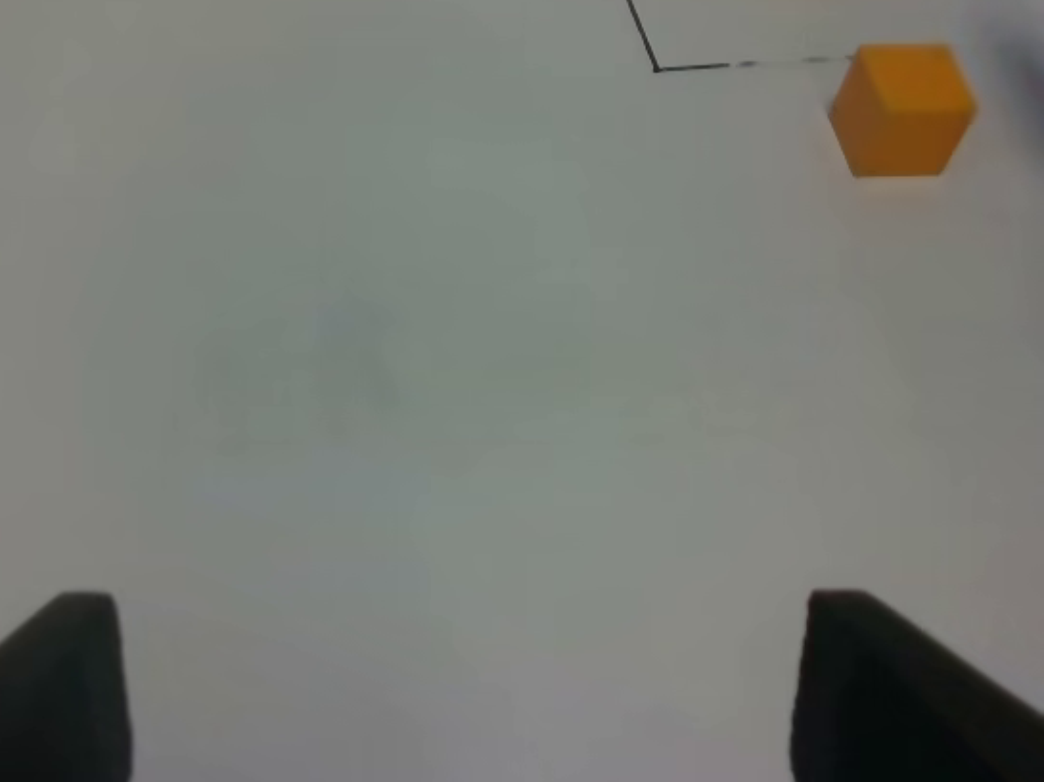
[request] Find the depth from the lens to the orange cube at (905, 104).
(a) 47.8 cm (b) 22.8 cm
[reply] a
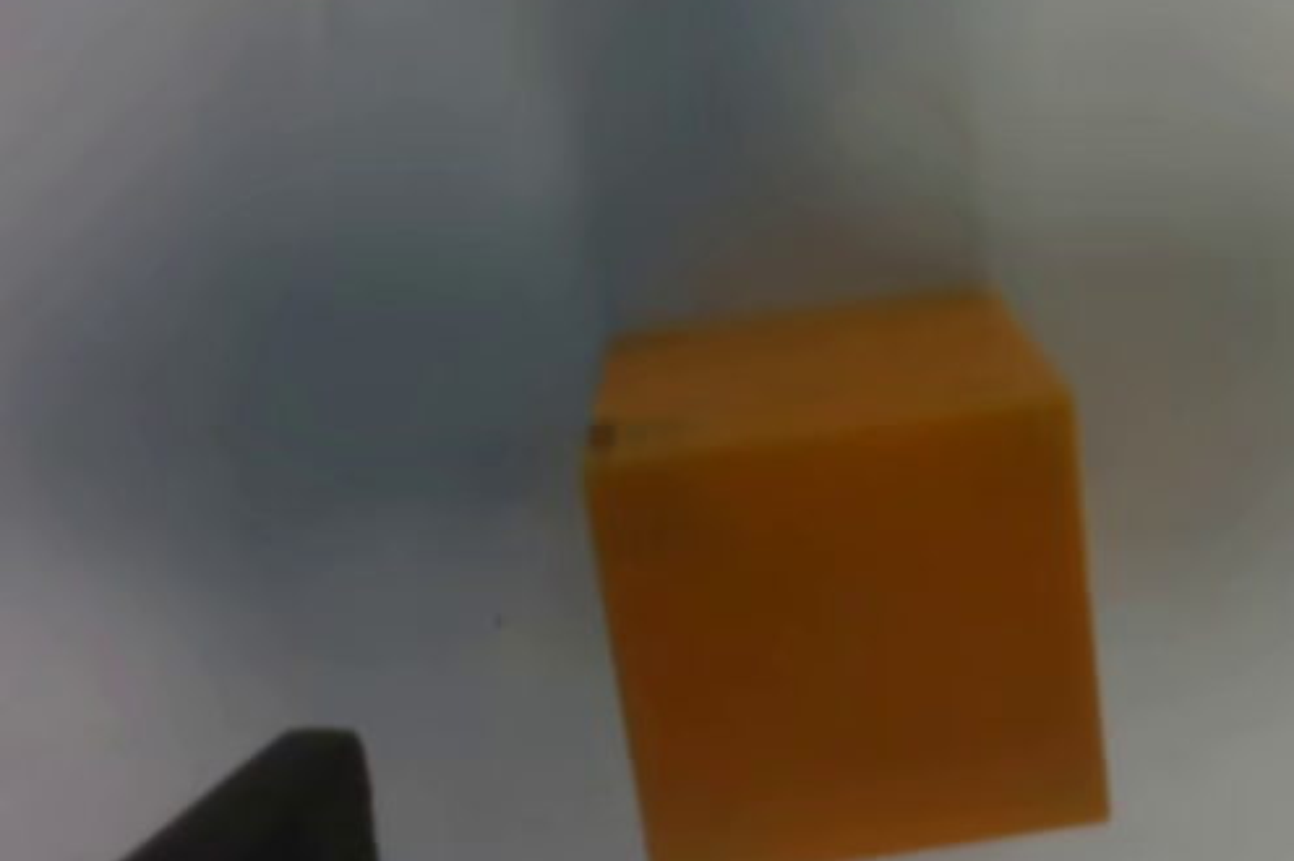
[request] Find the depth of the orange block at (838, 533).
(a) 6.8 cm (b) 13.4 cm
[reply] b
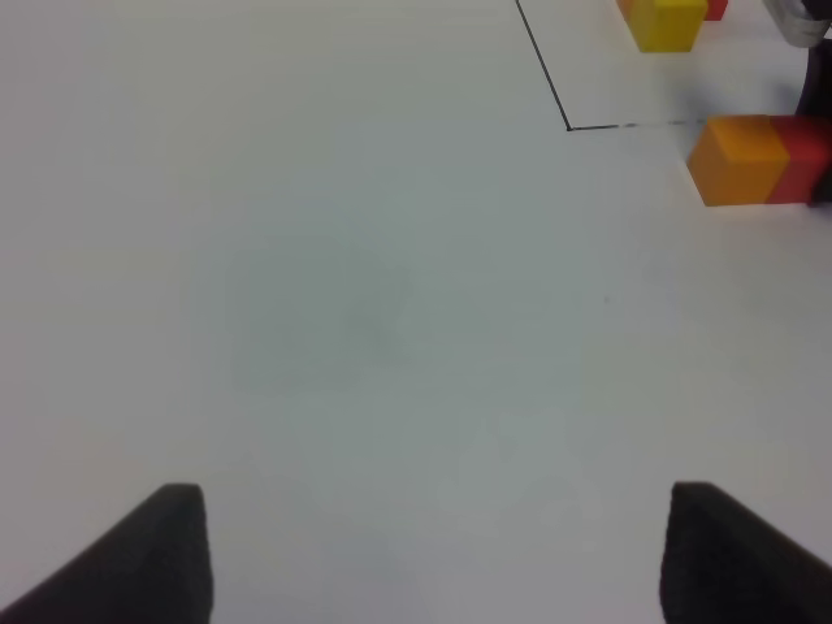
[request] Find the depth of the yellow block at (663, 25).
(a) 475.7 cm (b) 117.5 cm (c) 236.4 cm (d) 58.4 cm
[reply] d
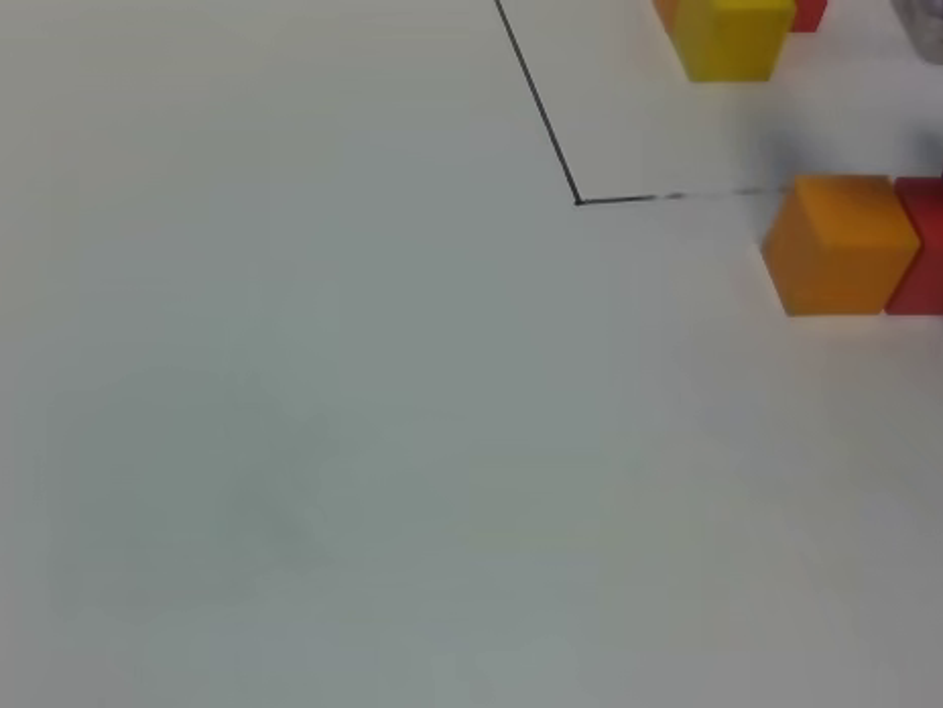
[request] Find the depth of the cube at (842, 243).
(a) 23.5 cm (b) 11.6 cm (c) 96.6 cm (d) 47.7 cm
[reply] d
